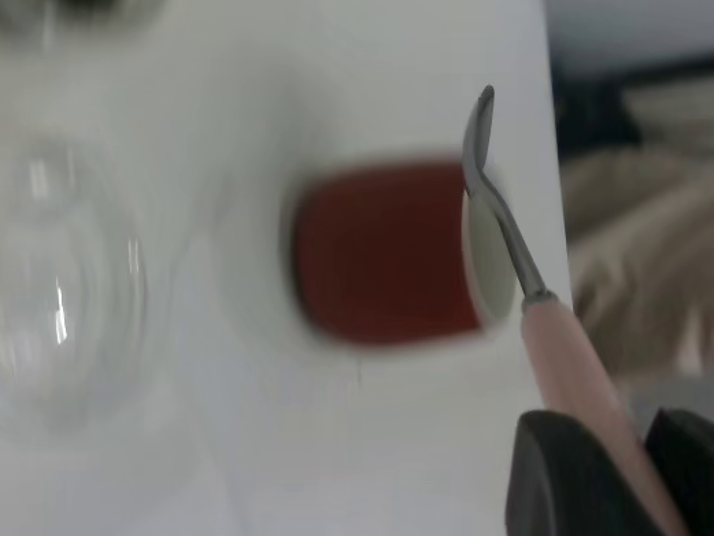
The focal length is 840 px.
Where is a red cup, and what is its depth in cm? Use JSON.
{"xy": [402, 259], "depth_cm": 38.2}
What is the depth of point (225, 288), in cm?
36.6
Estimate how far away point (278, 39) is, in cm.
42.3
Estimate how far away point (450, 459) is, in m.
0.558
